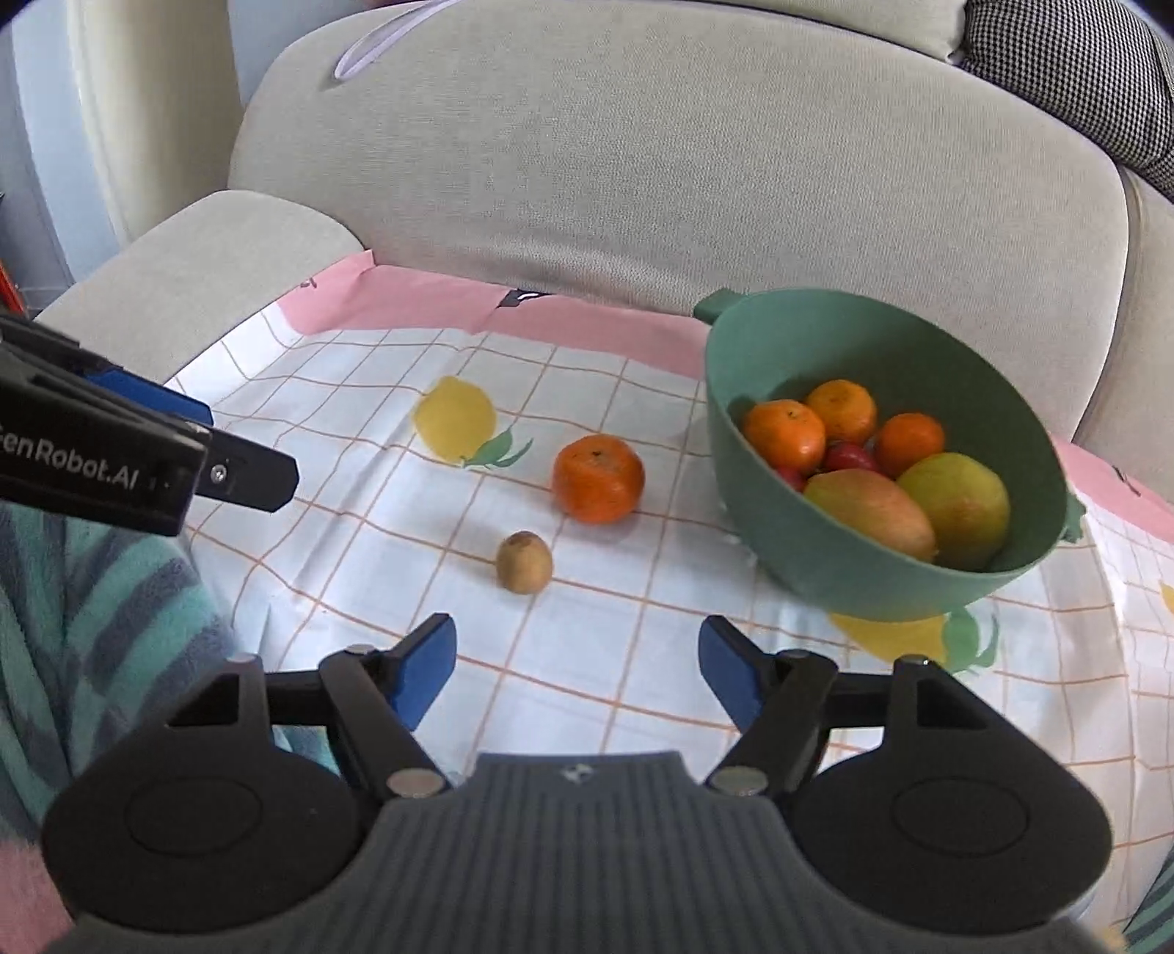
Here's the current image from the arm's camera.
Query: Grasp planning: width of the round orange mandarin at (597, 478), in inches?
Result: Around 1.7 in, I'd say.
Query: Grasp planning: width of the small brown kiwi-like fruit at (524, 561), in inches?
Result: Around 1.0 in, I'd say.
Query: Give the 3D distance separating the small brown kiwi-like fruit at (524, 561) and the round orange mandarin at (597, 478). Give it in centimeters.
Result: My estimate is 5.1 cm.
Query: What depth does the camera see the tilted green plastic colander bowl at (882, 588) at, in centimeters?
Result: It's about 18.4 cm away.
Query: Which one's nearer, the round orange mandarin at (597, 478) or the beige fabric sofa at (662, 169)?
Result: The round orange mandarin is the nearer one.
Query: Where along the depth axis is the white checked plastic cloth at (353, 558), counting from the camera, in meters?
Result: Its depth is about 0.257 m.
